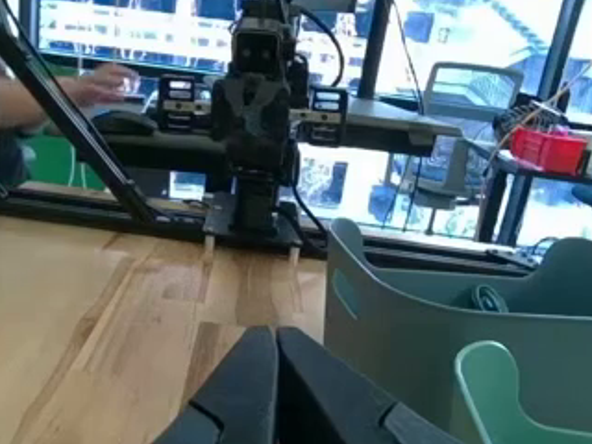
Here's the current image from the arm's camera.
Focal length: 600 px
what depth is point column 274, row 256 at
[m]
~0.751 meters
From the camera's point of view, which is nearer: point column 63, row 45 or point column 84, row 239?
Point column 84, row 239
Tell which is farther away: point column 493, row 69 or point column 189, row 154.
Point column 493, row 69
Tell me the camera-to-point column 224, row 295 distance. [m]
~0.614 meters
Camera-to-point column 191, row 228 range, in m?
~0.756 meters
